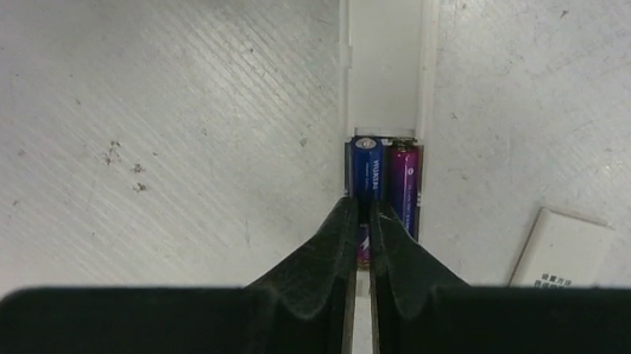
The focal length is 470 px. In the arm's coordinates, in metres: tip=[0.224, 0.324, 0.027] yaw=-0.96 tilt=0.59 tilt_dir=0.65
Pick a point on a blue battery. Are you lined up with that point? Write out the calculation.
Blue battery: pixel (367, 151)
Where the gripper would land: (365, 182)
Gap right in the picture ≈ 0.001 m
Gap up in the picture ≈ 0.017 m
Picture right, in the arm's axes = (cos(yaw), sin(yaw)) = (cos(-0.96), sin(-0.96)) = (0.574, -0.819)
Picture up, in the arm's axes = (-sin(yaw), cos(yaw)) = (0.819, 0.574)
Move = gap right · picture right + gap up · picture up = 0.001 · (0.574, -0.819) + 0.017 · (0.819, 0.574) = (0.014, 0.009) m
New position = tip + move = (0.224, 0.324) + (0.014, 0.009) = (0.238, 0.333) m
Length of the move = √(0.014² + 0.009²) = 0.017 m
Lined up (within 0.02 m)? 0.017 < 0.02, so yes
